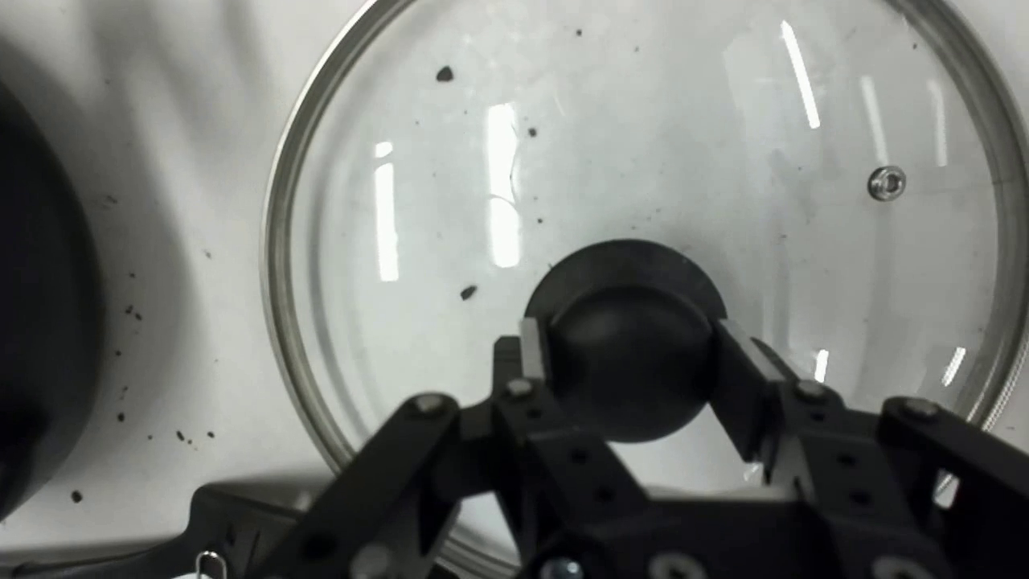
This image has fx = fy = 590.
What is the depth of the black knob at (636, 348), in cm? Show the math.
True size ≈ 5.7 cm
Opposite edges: (605, 242), (663, 437)
Size in the image = √((663 − 605)² + (437 − 242)²) = 203 px
Depth = focal length × true size / size in the image = 590 × 5.7 / 203 = 16.6 cm
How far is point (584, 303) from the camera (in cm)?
15.7
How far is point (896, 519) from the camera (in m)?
0.083
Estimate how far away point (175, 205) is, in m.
0.239
